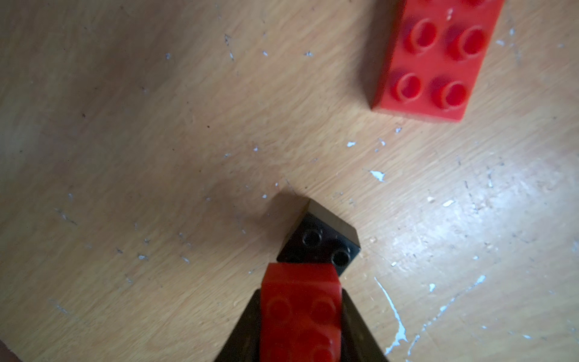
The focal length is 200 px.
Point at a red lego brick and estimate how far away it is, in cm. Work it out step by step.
Location: (300, 288)
Edges: (261, 312), (341, 313)
Apparent size = √((341 - 261)² + (313 - 312)²) = 80 px
Real size ≈ 3.1 cm
Distance = focal length · real size / apparent size = 200 · 3.1 / 80 = 7.8 cm
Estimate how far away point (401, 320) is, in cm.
12.7
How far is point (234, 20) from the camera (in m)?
0.099
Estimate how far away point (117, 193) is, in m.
0.131
